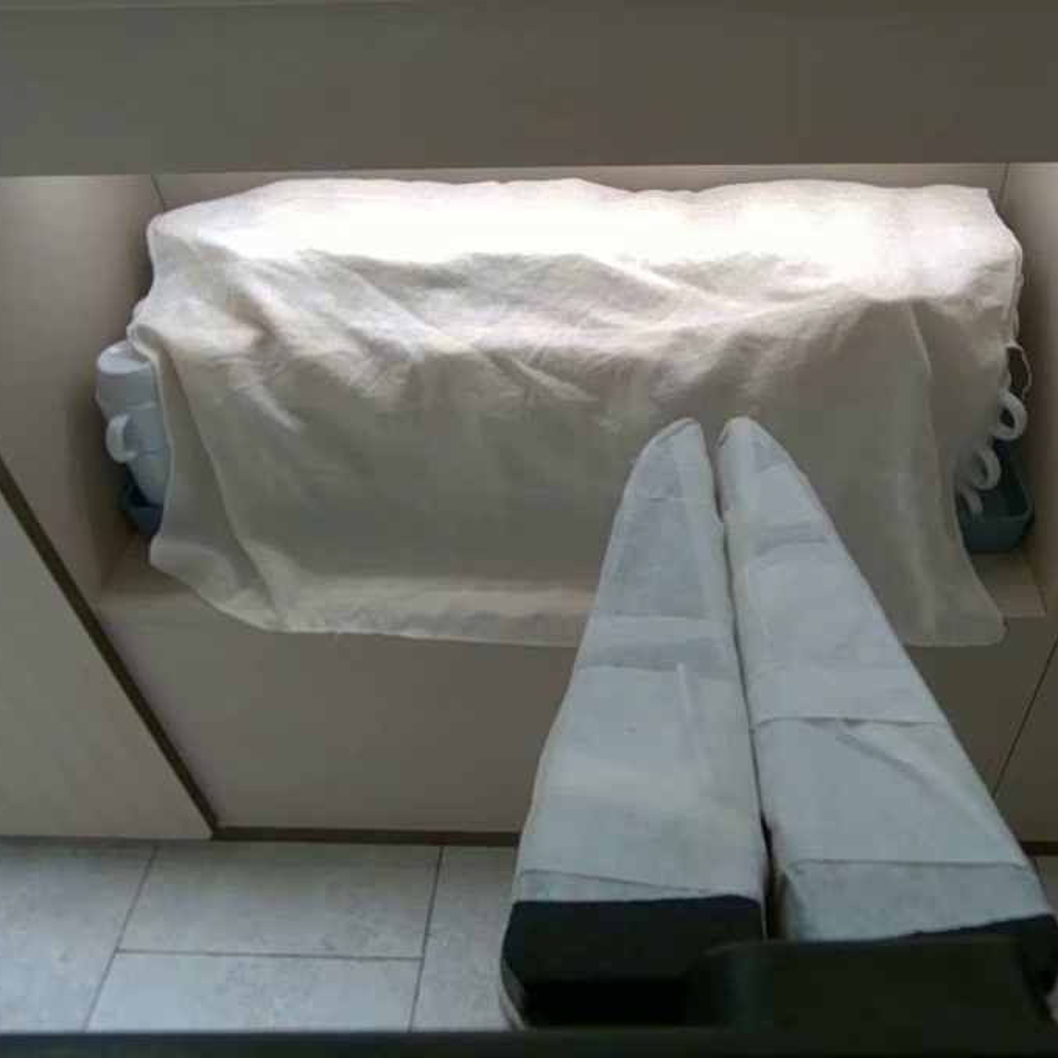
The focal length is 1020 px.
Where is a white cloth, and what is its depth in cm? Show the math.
Location: (427, 344)
Edges: (165, 410), (992, 415)
Apparent size = √((992 − 165)² + (415 − 410)²) = 827 px
Physical size ≈ 67.3 cm
Depth = focal length × physical size ÷ apparent size = 1020 × 67.3 ÷ 827 = 83.0 cm
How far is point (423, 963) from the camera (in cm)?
104.8
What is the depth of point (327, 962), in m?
1.051
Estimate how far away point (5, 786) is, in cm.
105.2
